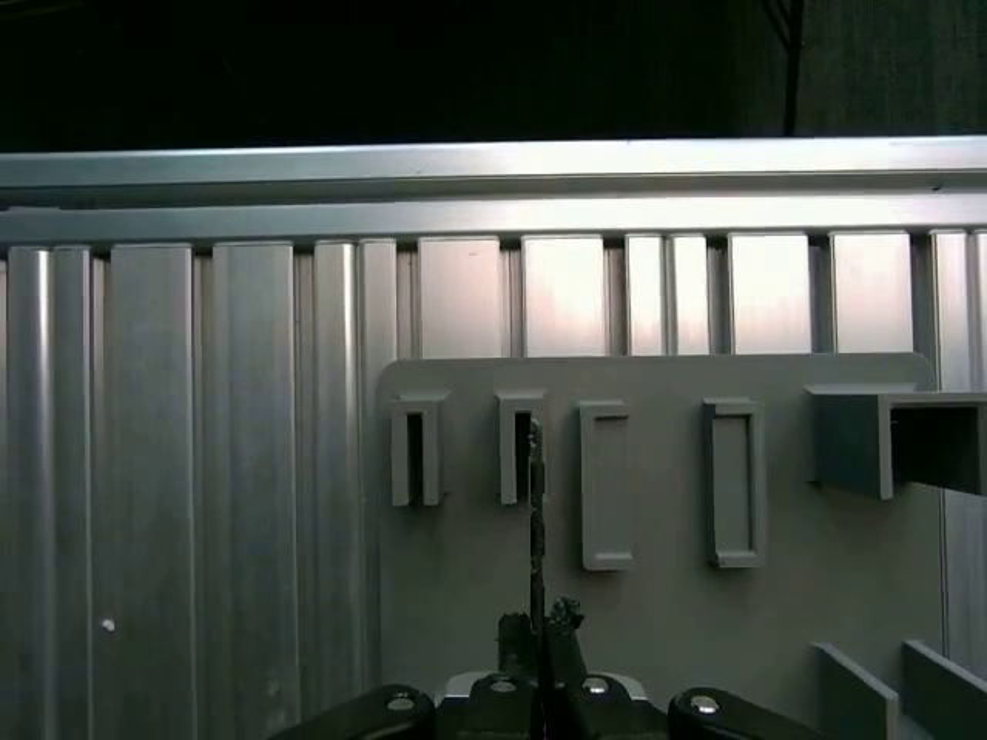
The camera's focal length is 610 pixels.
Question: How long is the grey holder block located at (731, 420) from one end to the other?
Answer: 2.3 inches.

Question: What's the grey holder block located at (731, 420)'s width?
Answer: 0.8 inches.

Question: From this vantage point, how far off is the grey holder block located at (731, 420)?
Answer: 8.5 inches.

